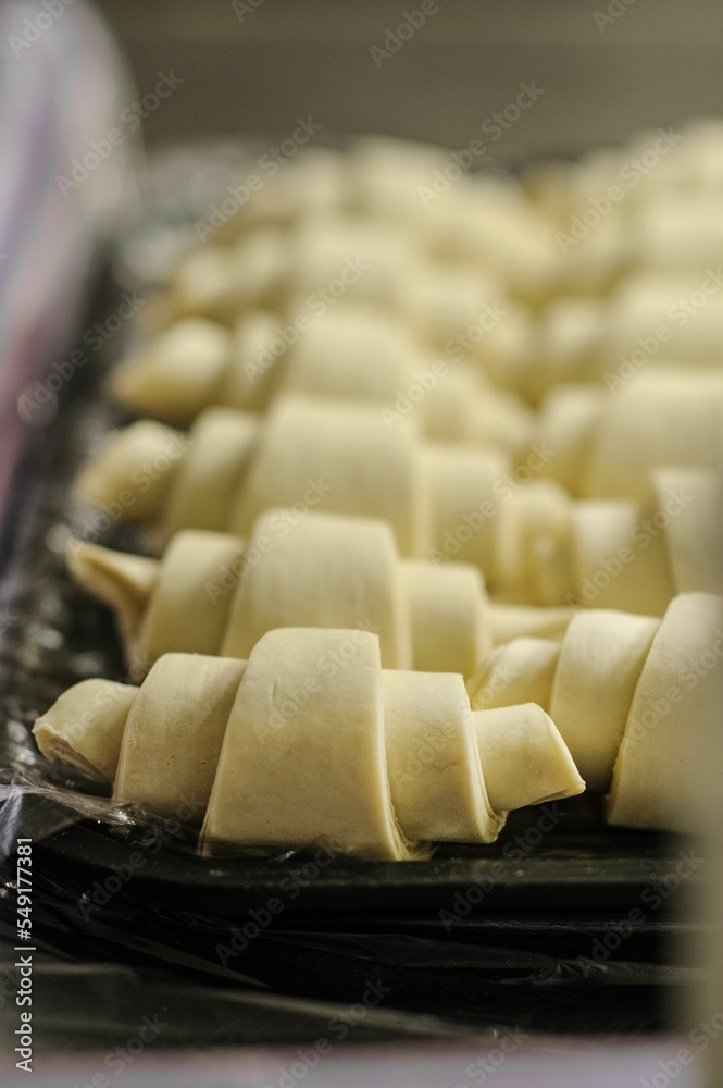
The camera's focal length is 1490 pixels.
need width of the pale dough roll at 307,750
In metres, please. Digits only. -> 0.050
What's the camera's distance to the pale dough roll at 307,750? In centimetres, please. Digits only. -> 34.8
